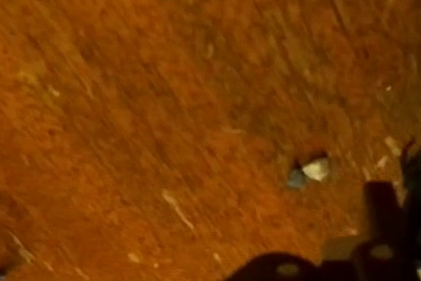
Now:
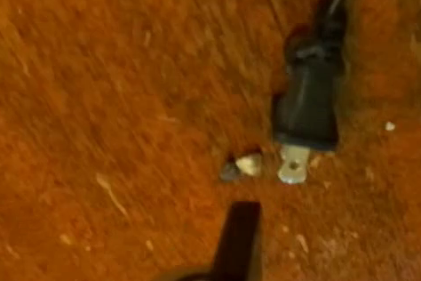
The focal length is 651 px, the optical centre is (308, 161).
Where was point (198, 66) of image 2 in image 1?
[262, 74]
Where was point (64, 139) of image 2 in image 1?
[129, 158]
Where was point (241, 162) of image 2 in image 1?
[307, 168]
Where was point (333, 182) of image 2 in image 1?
[401, 181]
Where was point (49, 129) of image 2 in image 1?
[114, 149]
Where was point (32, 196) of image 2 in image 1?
[99, 217]
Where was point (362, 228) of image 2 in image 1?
out of view
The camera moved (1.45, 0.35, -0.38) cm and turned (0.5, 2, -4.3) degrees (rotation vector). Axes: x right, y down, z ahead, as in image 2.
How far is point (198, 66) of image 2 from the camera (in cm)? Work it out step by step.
Match in image 1: (262, 74)
Lens distortion: small
Without the rotation = (262, 74) rotated by (-0.5, -2, 4.3) degrees = (246, 75)
Shift in x = 246 - 198 = 48 px
Pixels from centre = 246 - 308 = -62 px
Depth = (focal length * move right - pixels from centre * move ahead) / shift = (651 * 1.45 - (-62) * (-0.38)) / 48 = (943.95 - 23.56) / 48 = 920.39 / 48 = 19.2 cm
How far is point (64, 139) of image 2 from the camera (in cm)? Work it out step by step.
Match in image 1: (129, 158)
Lens distortion: small
Without the rotation = (129, 158) rotated by (-0.5, -2, 4.3) degrees = (105, 149)
Shift in x = 105 - 64 = 41 px
Pixels from centre = 105 - 308 = -203 px
Depth = (focal length * move right - pixels from centre * move ahead) / shift = (651 * 1.45 - (-203) * (-0.38)) / 41 = (943.95 - 77.14) / 41 = 866.81 / 41 = 21.1 cm
